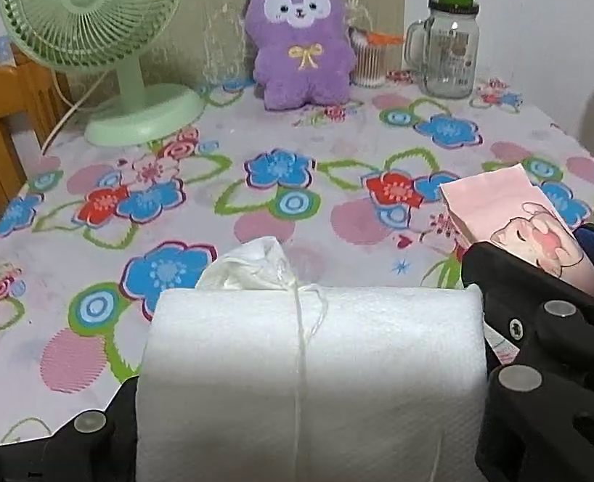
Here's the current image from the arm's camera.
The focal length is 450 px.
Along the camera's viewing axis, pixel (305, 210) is 41 cm out.
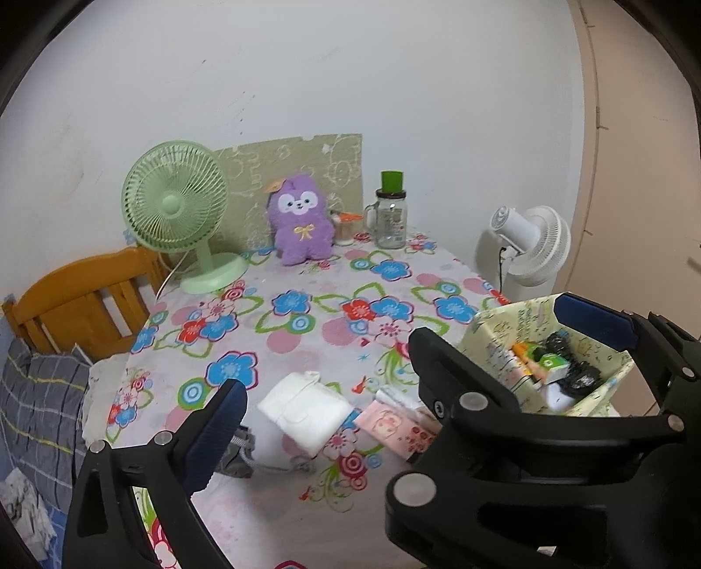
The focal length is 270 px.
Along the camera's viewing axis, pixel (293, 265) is 59 cm out.
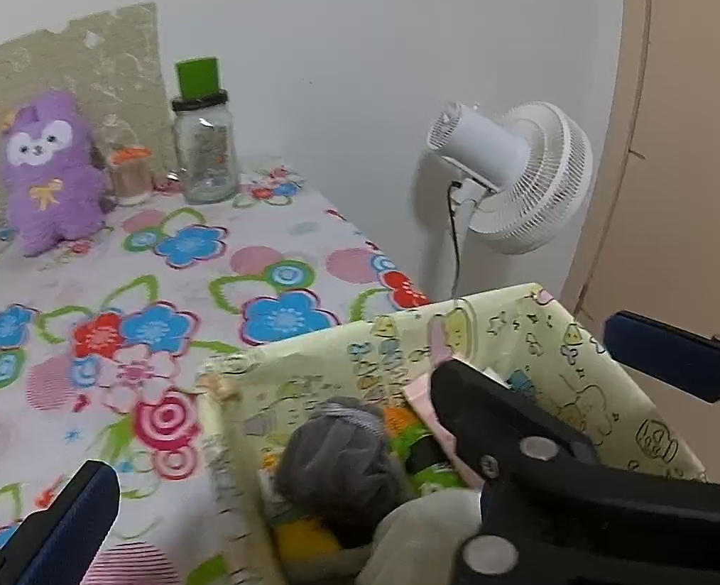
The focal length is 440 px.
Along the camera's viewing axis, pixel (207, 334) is 34 cm out.
